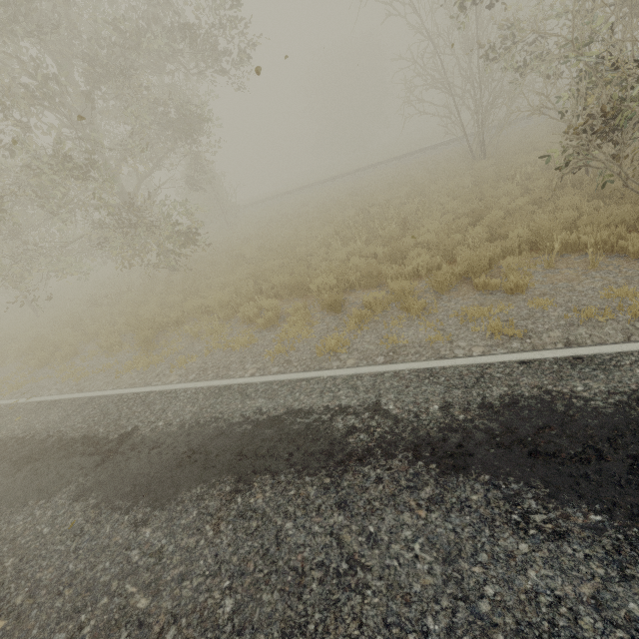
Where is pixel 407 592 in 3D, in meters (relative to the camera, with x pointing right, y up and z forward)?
(0.66, -2.05, 2.40)

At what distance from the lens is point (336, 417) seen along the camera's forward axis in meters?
4.23

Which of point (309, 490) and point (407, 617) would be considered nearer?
point (407, 617)

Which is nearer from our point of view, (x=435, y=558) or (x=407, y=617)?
(x=407, y=617)

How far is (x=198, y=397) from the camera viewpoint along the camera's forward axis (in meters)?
5.69

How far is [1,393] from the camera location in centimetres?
899

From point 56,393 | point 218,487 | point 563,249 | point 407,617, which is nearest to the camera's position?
point 407,617

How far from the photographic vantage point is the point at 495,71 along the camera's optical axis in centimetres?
1498

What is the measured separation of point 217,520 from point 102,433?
11.3 feet

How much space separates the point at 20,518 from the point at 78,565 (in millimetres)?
1682

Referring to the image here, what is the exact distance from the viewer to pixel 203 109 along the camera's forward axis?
11805mm

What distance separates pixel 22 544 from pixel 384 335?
5.74m

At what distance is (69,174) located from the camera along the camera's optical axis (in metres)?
9.60

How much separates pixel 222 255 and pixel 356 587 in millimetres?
16031

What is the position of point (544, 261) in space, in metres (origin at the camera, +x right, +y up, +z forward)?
(4.41, 1.14, 6.26)

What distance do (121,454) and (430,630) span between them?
4.63 m

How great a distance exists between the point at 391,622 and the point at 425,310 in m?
4.91

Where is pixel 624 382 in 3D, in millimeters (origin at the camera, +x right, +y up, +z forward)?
(3282, -682, 3438)

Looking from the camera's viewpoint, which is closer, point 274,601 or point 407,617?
point 407,617

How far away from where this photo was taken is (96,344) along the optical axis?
1056cm

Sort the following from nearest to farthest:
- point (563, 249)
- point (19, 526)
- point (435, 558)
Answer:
point (435, 558)
point (19, 526)
point (563, 249)

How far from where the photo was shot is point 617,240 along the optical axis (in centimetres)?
616

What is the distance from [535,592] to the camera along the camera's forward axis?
2195mm
